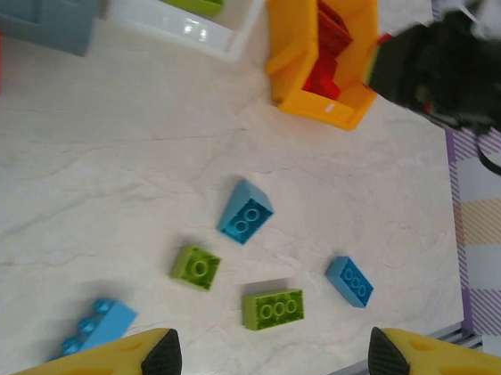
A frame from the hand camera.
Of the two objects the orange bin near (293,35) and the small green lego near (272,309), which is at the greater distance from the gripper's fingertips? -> the orange bin
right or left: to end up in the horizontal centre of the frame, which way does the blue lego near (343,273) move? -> left
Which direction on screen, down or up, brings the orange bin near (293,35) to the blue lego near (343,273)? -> down
